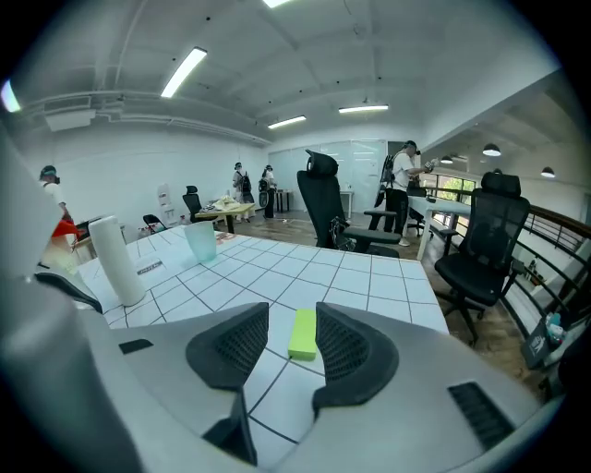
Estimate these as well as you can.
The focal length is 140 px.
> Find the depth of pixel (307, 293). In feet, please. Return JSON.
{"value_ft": 0.7}
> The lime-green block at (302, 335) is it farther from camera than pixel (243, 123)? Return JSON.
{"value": false}
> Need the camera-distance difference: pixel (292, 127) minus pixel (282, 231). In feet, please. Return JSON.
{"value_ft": 4.7}
